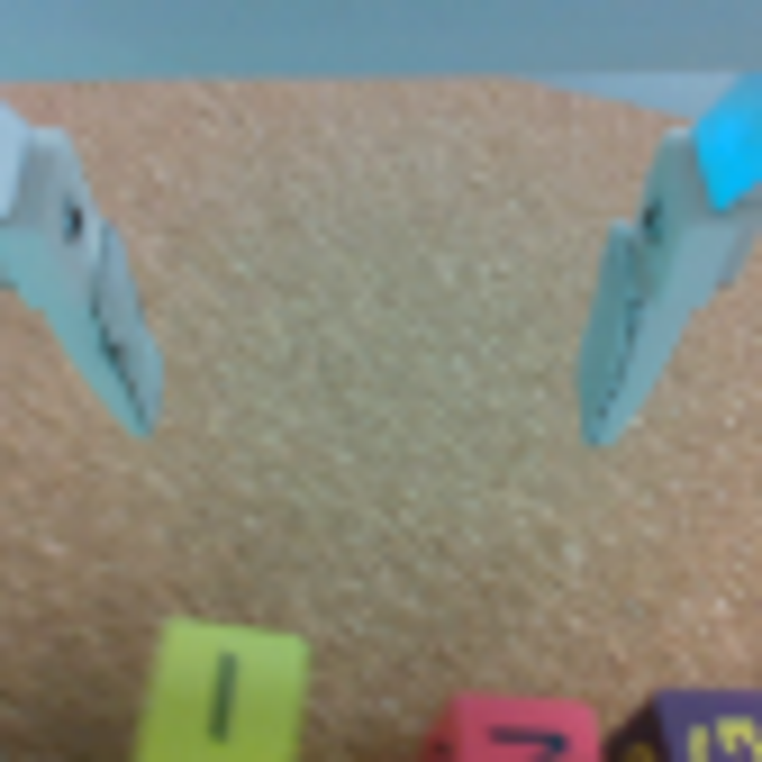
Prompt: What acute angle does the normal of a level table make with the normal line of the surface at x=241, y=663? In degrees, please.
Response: 2

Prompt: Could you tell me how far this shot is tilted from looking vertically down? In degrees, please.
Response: 41

